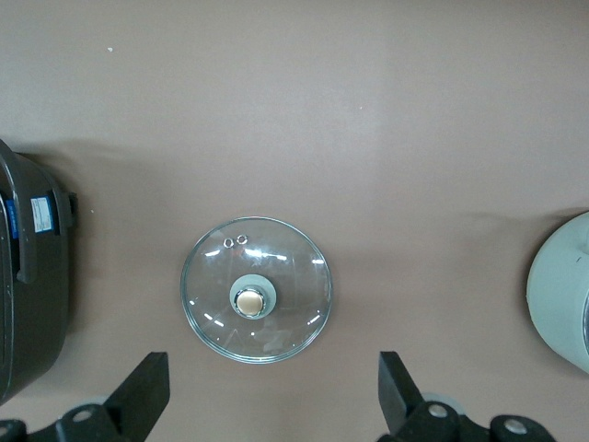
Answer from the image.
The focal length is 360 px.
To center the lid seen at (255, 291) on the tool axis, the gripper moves 2.0 in left and 2.4 in down.
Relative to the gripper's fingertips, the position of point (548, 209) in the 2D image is higher.
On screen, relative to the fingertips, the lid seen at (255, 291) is higher.
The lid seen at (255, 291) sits 13.7 in from the gripper's fingertips.
